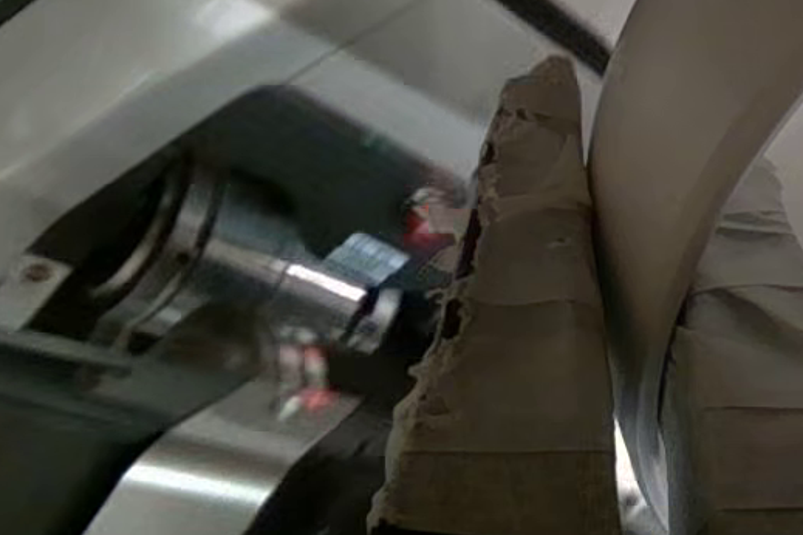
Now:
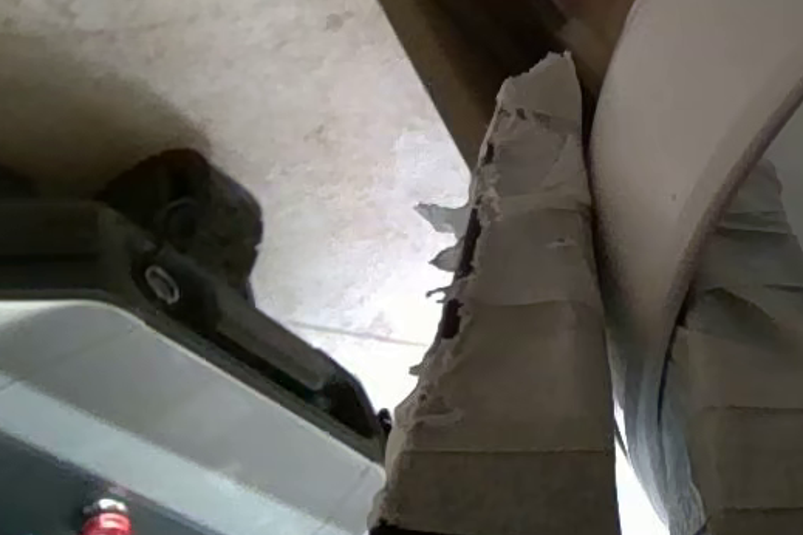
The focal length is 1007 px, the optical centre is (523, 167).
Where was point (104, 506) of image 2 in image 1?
[423, 195]
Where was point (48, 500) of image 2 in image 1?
[373, 191]
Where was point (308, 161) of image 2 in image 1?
out of view
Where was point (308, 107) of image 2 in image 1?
out of view
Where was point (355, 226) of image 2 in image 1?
out of view
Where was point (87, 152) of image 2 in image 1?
out of view
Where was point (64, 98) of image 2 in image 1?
out of view
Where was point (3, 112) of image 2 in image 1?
out of view
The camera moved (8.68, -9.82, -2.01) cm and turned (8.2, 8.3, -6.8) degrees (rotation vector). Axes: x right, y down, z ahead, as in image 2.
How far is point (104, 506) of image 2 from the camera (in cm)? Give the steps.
Match in image 1: (423, 195)
Lens distortion: small
Without the rotation = (423, 195) rotated by (-8.2, -8.3, 6.8) degrees = (259, 322)
Disparity in y = 322 - 506 = -184 px
Pixels from centre = 322 - 167 = 155 px
Depth = (focal length * move down - pixels from centre * move ahead) / disparity = (1007 * (-9.82) - 155 * (-2.01)) / (-184) = (-9888.74 - (-311.55)) / (-184) = -9577.19 / (-184) = 52.0 cm
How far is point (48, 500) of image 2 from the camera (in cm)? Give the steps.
Match in image 1: (373, 191)
Lens distortion: small
Without the rotation = (373, 191) rotated by (-8.2, -8.3, 6.8) degrees = (206, 312)
Disparity in y = 312 - 500 = -188 px
Pixels from centre = 312 - 167 = 145 px
Depth = (focal length * move down - pixels from centre * move ahead) / disparity = (1007 * (-9.82) - 145 * (-2.01)) / (-188) = (-9888.74 - (-291.45)) / (-188) = -9597.29 / (-188) = 51.0 cm
